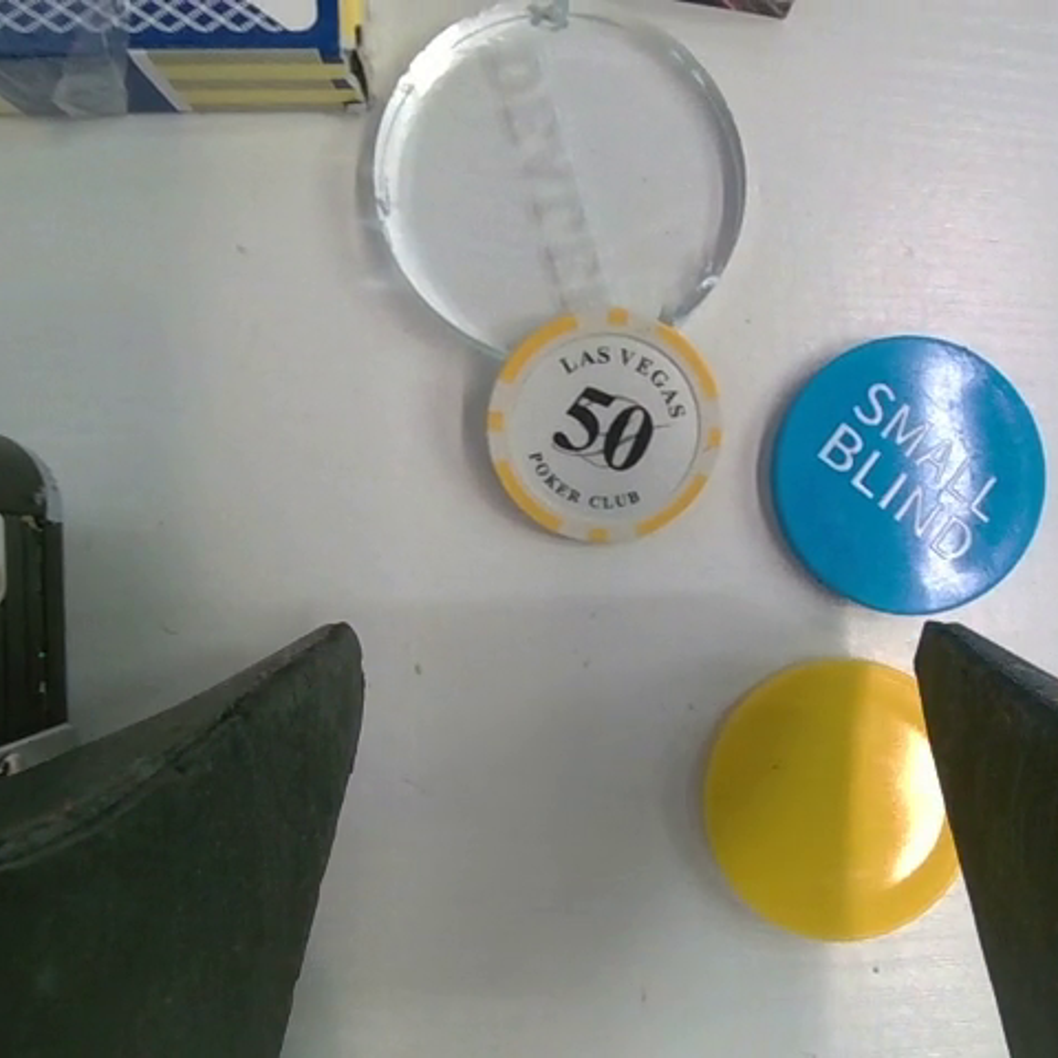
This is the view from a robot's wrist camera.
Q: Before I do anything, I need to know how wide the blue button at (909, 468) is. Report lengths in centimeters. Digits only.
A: 5.0
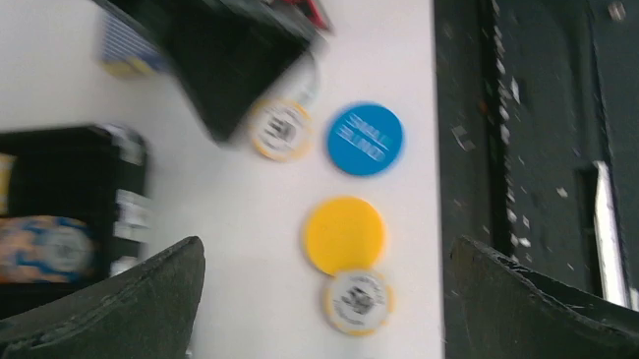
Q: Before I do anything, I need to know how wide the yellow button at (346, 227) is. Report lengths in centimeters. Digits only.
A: 5.0
